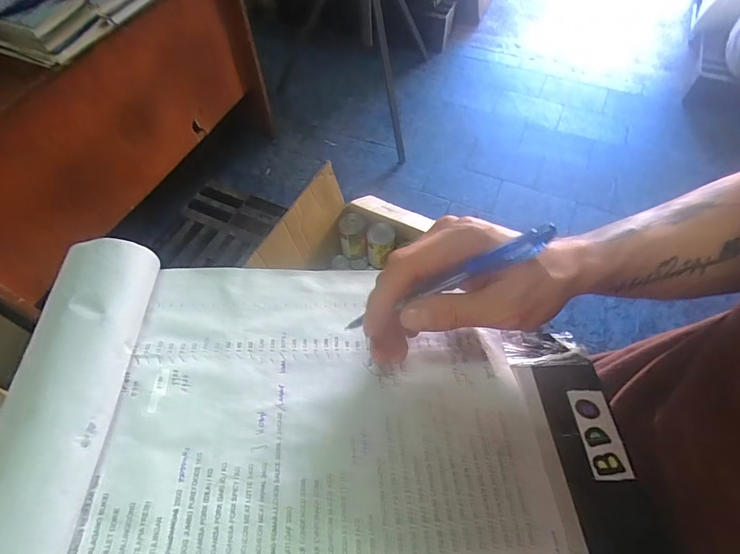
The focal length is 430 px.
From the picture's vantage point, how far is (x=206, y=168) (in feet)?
5.918

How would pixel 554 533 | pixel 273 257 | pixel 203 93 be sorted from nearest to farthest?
pixel 554 533 → pixel 273 257 → pixel 203 93

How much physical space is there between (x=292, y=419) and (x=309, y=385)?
0.081ft

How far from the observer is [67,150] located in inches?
48.35

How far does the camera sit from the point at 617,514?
0.897ft

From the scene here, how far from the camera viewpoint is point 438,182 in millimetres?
1932

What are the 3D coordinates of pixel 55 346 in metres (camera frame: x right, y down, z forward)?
(-0.183, 0.041, 0.252)

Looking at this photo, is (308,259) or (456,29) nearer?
(308,259)

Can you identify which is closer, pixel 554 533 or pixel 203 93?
pixel 554 533

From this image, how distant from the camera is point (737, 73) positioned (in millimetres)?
2008

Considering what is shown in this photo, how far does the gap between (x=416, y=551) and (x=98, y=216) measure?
4.968ft

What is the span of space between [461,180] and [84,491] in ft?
6.188

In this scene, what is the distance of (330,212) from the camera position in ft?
3.757

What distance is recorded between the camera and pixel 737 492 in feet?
0.754

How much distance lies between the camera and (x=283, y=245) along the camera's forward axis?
3.282 feet

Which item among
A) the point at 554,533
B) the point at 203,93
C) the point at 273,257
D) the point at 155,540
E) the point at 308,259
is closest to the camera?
the point at 155,540

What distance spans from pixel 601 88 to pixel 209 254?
2.139 metres

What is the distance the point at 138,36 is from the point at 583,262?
1416 mm

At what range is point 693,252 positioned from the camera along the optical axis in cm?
31.1

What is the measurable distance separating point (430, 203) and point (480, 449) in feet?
5.705

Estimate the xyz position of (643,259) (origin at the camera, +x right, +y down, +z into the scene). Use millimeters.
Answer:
(187, -12, 297)

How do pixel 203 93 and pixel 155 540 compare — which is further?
pixel 203 93

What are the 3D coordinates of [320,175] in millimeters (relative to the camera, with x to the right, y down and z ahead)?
(-124, -256, 1095)
